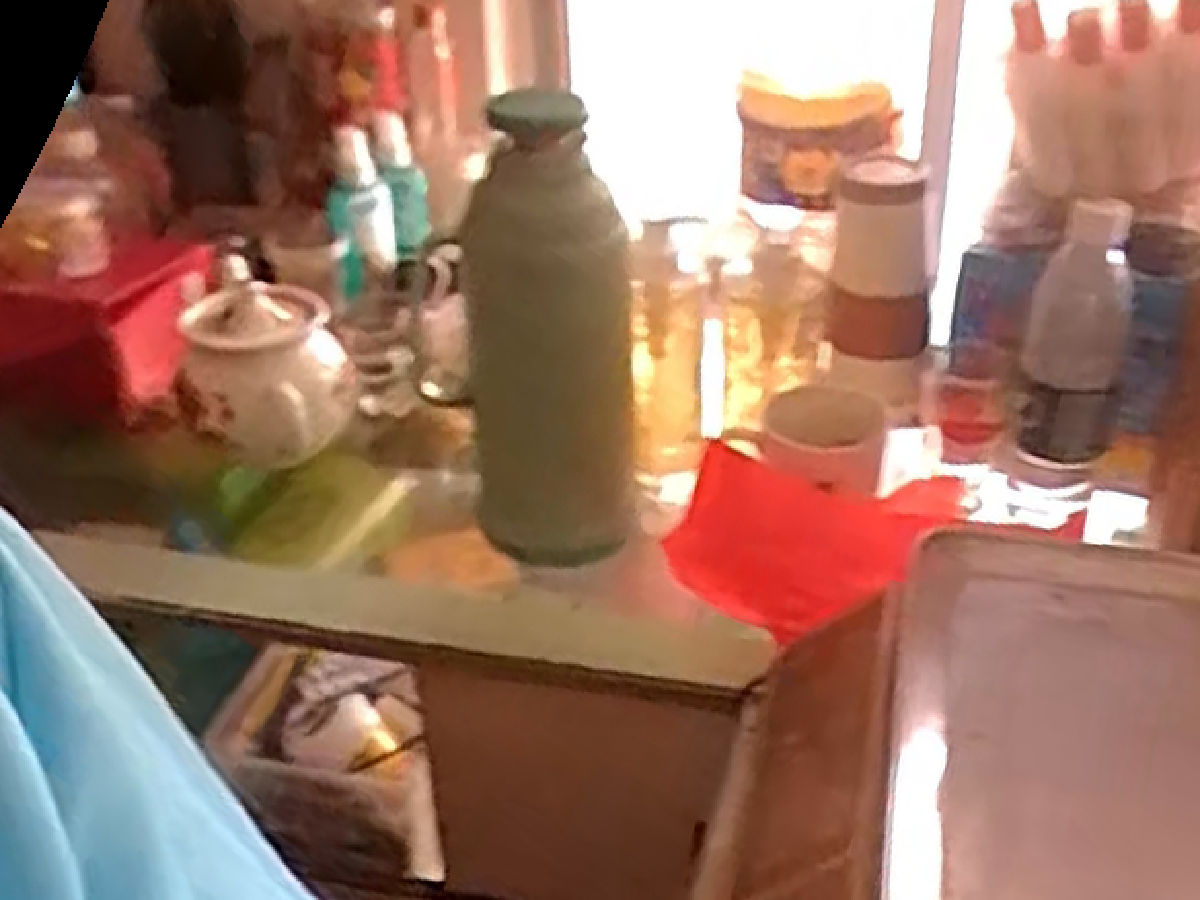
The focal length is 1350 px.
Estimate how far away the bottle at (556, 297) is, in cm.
77.4
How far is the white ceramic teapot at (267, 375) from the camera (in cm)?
90.5
